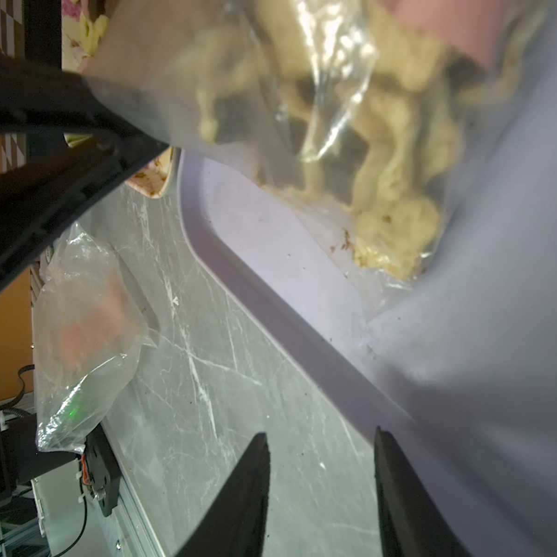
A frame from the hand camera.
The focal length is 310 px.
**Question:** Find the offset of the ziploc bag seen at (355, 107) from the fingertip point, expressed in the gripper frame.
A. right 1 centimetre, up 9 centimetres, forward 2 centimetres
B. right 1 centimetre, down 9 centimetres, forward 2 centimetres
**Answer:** A.

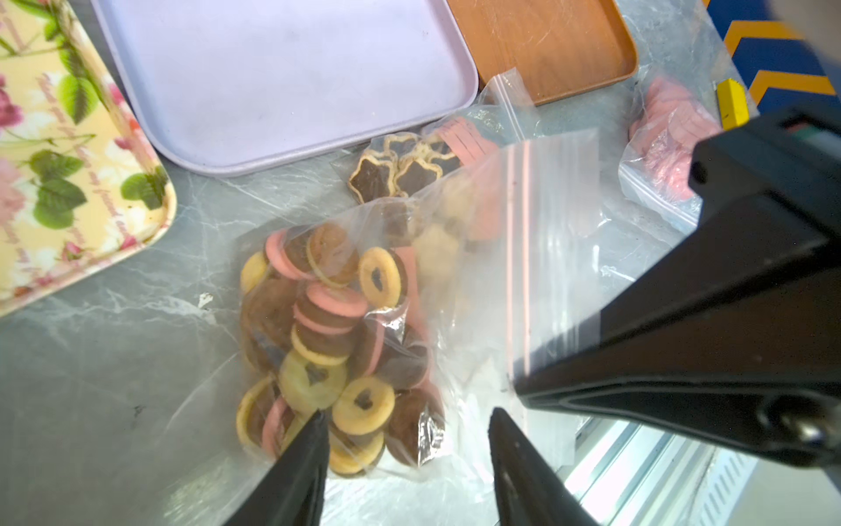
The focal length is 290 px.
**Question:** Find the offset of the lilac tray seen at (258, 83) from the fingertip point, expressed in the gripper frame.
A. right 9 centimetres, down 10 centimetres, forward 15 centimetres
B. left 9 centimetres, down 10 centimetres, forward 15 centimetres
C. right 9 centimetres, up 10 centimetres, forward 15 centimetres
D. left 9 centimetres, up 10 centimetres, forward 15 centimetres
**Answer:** D.

